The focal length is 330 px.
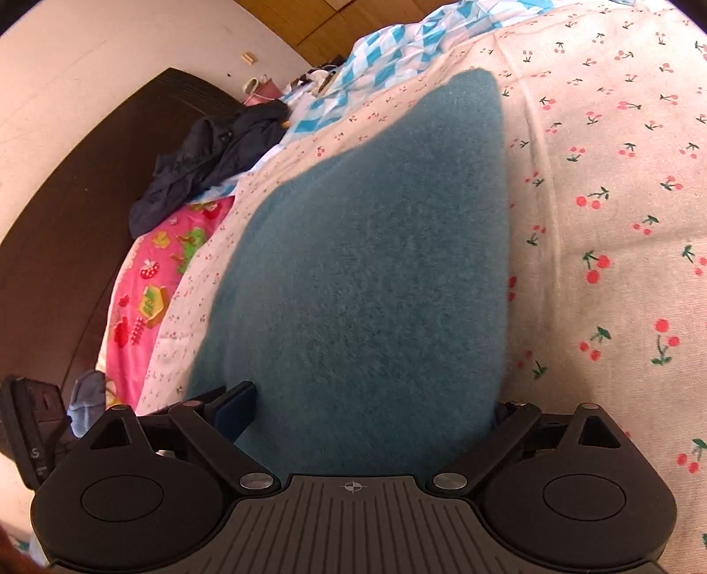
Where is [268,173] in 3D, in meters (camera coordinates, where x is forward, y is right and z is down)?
(0.561, -0.159, -0.245)

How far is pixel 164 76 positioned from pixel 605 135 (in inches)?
60.66

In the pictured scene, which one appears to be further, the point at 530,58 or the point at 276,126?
the point at 276,126

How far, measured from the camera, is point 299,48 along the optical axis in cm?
164.4

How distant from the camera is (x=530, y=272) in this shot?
0.129 m

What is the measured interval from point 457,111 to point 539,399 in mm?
124

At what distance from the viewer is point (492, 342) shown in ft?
0.286

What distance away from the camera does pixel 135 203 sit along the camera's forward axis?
669mm

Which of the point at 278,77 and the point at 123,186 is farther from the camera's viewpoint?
the point at 278,77

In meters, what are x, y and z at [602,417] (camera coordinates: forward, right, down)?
(0.066, 0.066, 0.030)

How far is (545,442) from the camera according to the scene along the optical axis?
0.076m

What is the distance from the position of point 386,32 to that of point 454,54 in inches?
22.02

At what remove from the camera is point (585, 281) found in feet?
0.352

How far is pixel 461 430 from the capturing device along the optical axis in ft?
0.274

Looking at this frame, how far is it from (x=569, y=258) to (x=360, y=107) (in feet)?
1.387

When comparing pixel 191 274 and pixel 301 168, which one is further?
pixel 191 274

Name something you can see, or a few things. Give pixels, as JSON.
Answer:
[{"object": "teal garment", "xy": [366, 247]}]

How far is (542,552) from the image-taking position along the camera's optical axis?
0.034m
